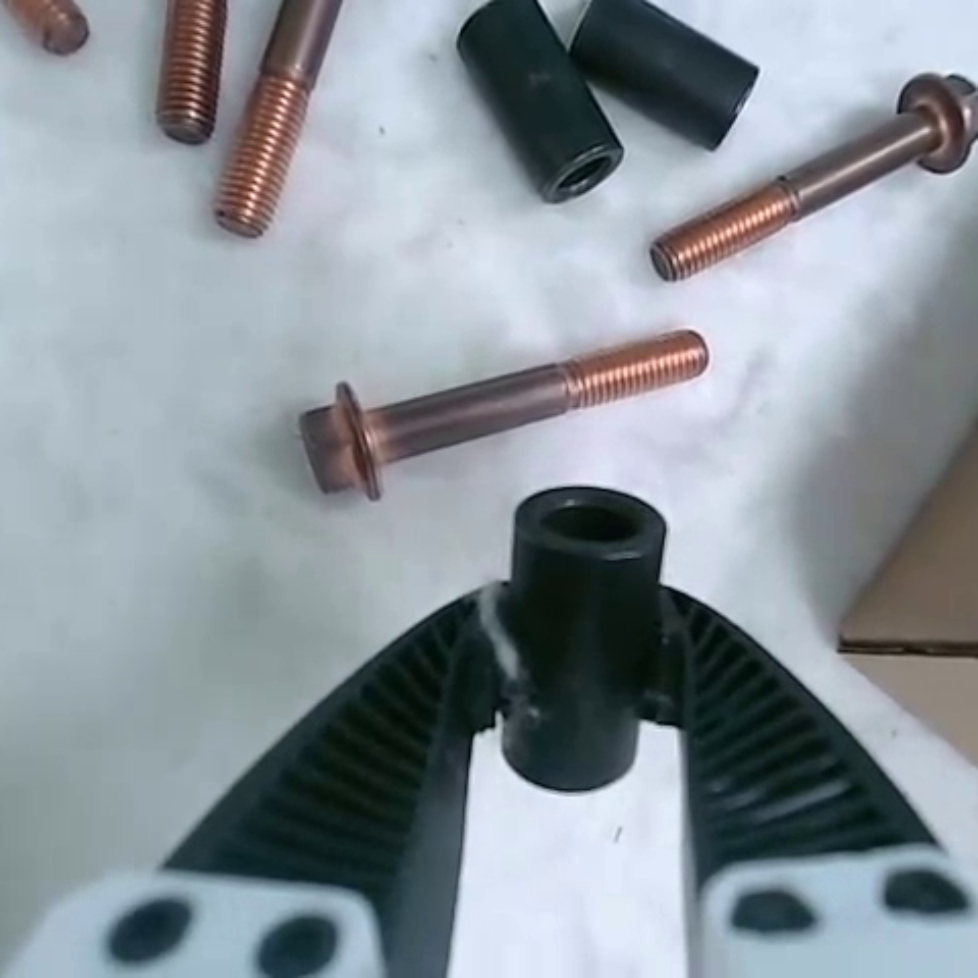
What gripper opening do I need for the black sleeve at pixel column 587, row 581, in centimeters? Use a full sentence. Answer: The black sleeve at pixel column 587, row 581 is approximately 2.3 cm in width.
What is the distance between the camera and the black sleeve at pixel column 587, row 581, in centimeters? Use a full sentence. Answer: Along the camera's viewing axis, the black sleeve at pixel column 587, row 581 is 10.9 cm out.
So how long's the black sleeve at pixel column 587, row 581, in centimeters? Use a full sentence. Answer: The actual length of the black sleeve at pixel column 587, row 581 is close to 4.1 cm.
